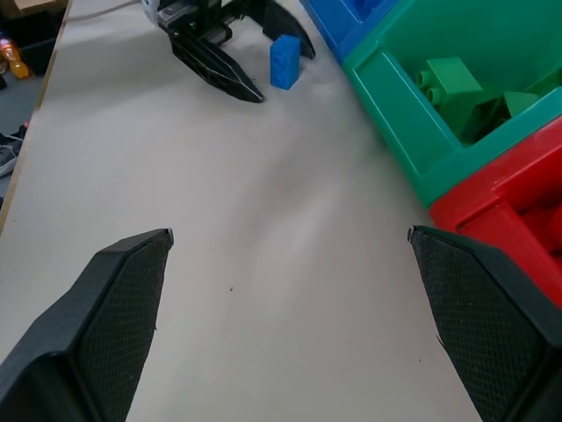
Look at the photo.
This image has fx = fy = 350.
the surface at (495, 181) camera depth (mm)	140
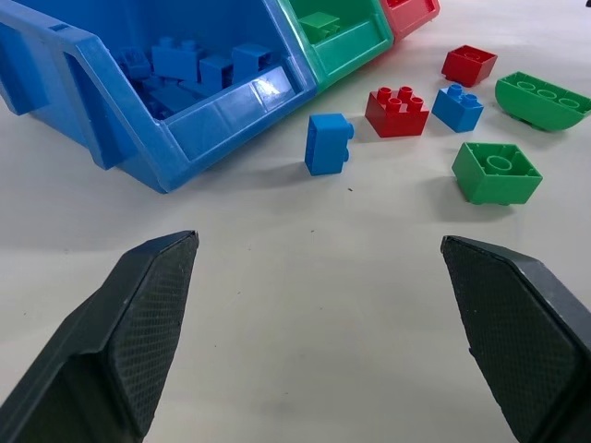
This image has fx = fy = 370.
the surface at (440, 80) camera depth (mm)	322
